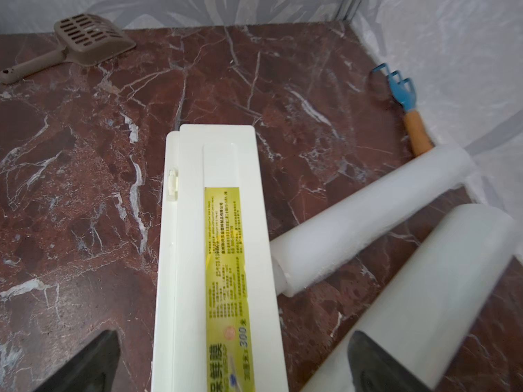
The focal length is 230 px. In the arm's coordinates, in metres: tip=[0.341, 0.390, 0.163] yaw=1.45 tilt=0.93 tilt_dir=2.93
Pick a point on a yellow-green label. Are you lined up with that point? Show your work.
Yellow-green label: pixel (230, 376)
Where the gripper would land if it went straight down: (219, 337)
Offset right in the picture: about 0.008 m
Offset up in the picture: about -0.021 m
Picture right, in the arm's axes = (cos(yaw), sin(yaw)) = (cos(1.45), sin(1.45)) = (0.121, 0.993)
Picture up, in the arm's axes = (-sin(yaw), cos(yaw)) = (-0.993, 0.121)
Move = offset right * picture right + offset up * picture up = 0.008 * (0.121, 0.993) + (-0.021) * (-0.993, 0.121) = (0.022, 0.005) m
New position = tip + move = (0.341, 0.390) + (0.022, 0.005) = (0.363, 0.395) m
Distance to move = sqrt(0.022^2 + 0.005^2) = 0.023 m
Lined up (within 0.02 m)? 0.023 >= 0.02, so no
